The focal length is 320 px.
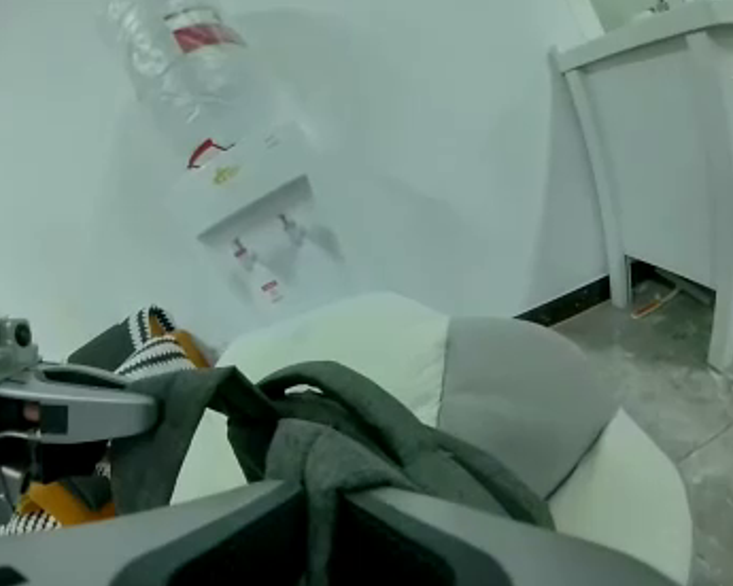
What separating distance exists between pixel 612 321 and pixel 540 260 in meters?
0.339

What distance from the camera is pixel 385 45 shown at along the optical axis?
2.453 ft

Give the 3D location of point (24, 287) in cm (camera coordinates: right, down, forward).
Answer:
(-138.5, -5.8, 86.8)

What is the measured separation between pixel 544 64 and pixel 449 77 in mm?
300

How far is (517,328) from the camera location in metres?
0.463

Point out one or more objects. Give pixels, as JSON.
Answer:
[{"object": "white cabinet", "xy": [723, 132]}]

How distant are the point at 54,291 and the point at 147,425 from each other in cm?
128.7

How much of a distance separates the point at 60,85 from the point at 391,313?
123.9 cm

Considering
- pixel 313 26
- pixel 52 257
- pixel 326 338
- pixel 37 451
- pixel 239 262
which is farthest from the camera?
pixel 52 257

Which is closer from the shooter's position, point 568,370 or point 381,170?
point 568,370

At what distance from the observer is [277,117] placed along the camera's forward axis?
2.061ft

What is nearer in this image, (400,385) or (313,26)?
(400,385)

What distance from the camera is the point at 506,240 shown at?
96.4cm

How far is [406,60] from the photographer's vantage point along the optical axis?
0.766 metres

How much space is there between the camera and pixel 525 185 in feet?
2.969

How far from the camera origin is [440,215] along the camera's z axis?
3.029ft

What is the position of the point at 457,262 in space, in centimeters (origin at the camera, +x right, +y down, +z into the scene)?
(28.1, -9.6, 98.0)

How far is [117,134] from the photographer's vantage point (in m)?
0.743
